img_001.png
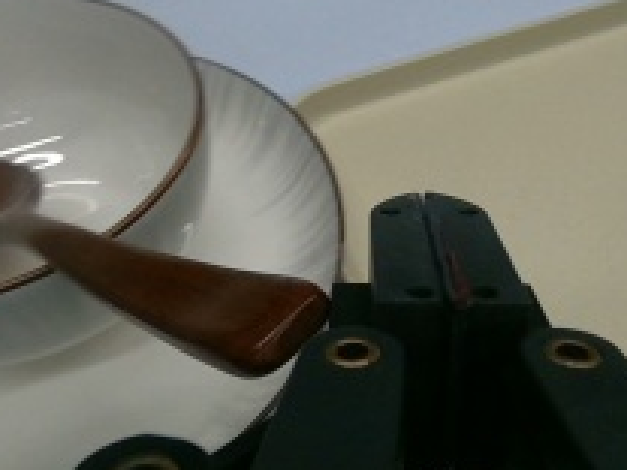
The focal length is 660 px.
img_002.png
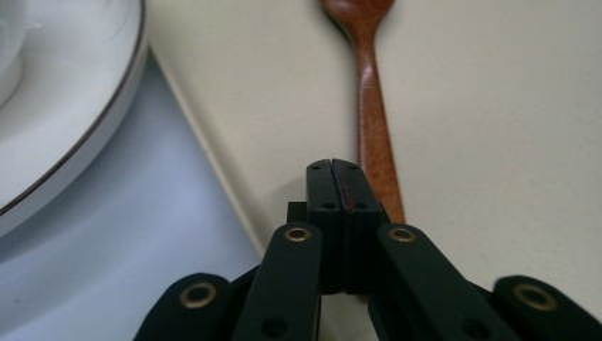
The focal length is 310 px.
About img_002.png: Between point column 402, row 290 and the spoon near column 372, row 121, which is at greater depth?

the spoon near column 372, row 121

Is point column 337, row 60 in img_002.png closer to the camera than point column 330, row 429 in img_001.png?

no

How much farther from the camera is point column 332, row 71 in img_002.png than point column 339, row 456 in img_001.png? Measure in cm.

15 cm

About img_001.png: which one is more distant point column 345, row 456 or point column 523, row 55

point column 523, row 55

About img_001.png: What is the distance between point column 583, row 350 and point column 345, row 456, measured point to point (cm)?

3 cm

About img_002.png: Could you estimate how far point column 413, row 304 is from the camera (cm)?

6 cm

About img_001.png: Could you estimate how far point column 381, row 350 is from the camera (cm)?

7 cm

